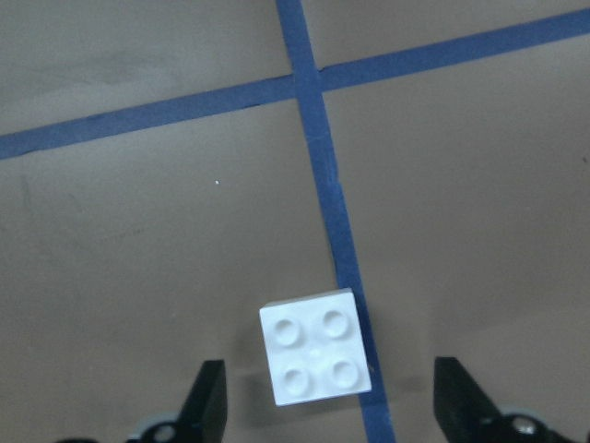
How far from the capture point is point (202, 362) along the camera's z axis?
16.0 centimetres

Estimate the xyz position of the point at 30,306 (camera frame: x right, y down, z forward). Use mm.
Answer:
(-104, 33, 167)

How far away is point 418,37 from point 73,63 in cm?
14.0

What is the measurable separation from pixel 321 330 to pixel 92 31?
0.152m

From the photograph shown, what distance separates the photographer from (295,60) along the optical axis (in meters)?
0.170

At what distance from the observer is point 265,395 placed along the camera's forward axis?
158 mm

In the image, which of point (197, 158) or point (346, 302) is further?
point (197, 158)

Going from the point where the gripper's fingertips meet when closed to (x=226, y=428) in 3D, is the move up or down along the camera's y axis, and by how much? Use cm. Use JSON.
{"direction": "down", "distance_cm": 1.8}

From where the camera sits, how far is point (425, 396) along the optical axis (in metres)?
0.154

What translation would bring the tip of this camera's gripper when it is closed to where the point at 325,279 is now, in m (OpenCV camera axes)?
(-0.001, -0.036, 0.000)

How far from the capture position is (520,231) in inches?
6.20

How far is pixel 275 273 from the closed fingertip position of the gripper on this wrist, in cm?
4.3

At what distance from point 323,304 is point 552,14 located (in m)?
0.143

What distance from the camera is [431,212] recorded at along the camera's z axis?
0.526ft

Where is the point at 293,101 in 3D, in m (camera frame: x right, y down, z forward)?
(-0.001, -0.047, 0.168)

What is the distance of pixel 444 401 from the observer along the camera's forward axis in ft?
0.458

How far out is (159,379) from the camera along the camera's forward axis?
0.528ft

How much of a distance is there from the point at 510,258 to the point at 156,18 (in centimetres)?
16.8

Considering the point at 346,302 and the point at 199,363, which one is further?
the point at 199,363

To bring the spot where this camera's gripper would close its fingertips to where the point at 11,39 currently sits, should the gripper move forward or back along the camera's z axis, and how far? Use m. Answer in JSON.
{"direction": "forward", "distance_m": 0.020}

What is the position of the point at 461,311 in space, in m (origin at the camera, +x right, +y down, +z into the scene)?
(0.060, 0.033, 0.156)

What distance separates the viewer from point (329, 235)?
0.531 feet

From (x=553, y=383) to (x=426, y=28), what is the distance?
14.0 centimetres

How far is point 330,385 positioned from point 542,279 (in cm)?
8.6
